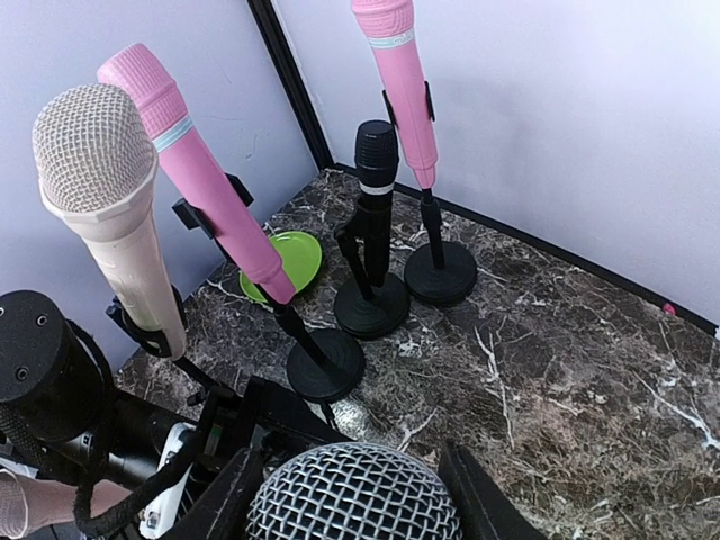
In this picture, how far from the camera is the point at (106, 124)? Roughly 0.11 meters from the viewpoint.
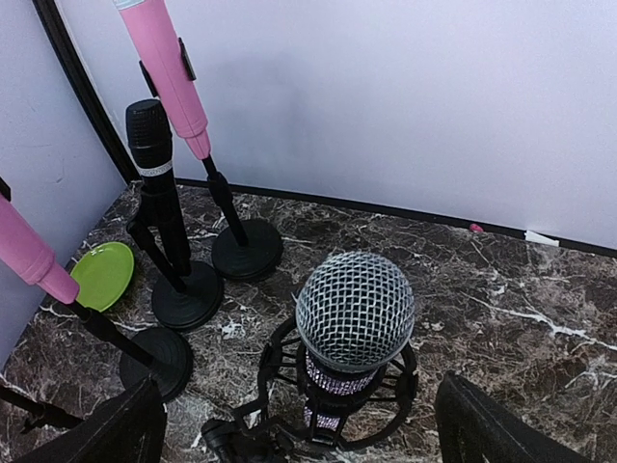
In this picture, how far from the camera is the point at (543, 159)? Roughly 0.36 meters from the viewpoint.
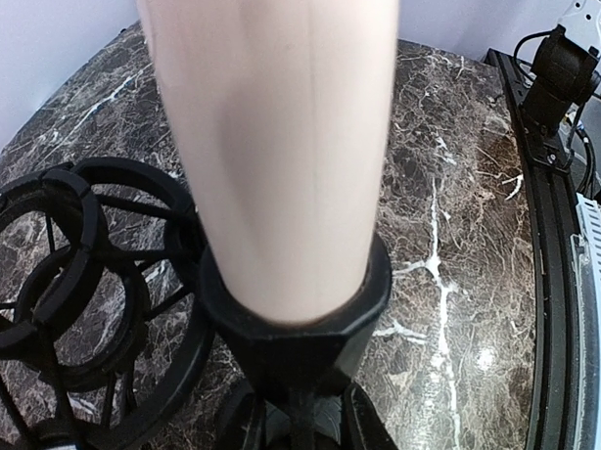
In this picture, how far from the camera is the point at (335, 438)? Roughly 0.07 meters from the viewpoint.
